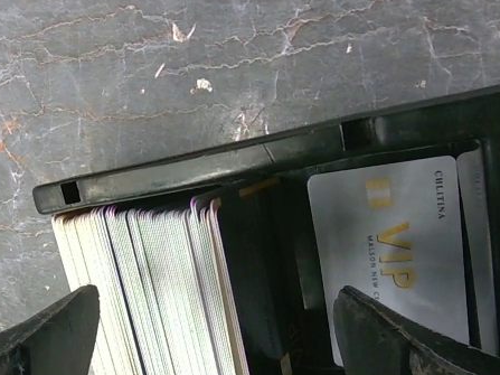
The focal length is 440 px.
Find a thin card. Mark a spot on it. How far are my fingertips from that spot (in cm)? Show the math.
Where the fingertips would meet: at (214, 295), depth ≈ 14.9 cm
Thin card: at (387, 219), depth ≈ 17.2 cm
Ahead = object depth − fingertip depth = 17.2 − 14.9 = 2.3 cm
Right of the fingertips ≈ 6.8 cm
Down from the fingertips ≈ -2.7 cm
Distance = √(ahead² + right² + down²) = √(2.3² + 6.8² + (-2.7)²) = 7.7 cm
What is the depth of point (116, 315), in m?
0.176
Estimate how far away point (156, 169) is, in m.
0.127
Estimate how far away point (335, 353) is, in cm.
19.5
